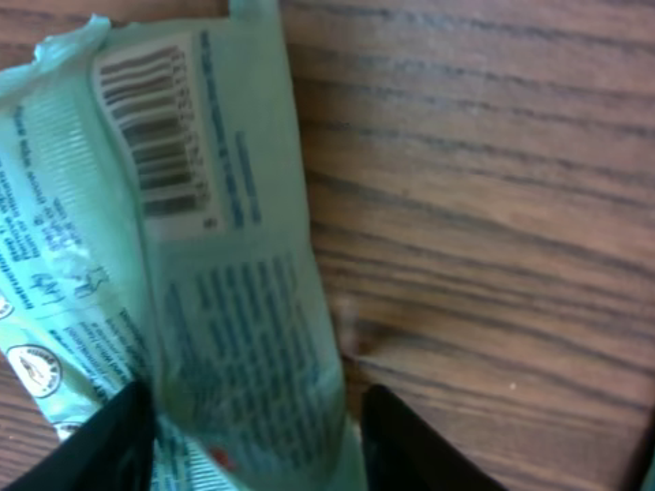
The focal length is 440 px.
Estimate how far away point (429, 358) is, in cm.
10.8
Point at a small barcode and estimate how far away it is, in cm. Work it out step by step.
Location: (142, 75)
Edge pixels: (139, 49), (170, 228)
Span in the image = √((170 − 139)² + (228 − 49)²) = 182 px
True span ≈ 2.8 cm
Depth = focal length × true span ÷ span in the image = 440 × 2.8 ÷ 182 = 6.8 cm
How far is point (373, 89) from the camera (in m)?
0.090
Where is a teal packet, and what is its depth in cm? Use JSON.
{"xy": [103, 176], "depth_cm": 7.5}
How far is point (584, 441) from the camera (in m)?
0.112
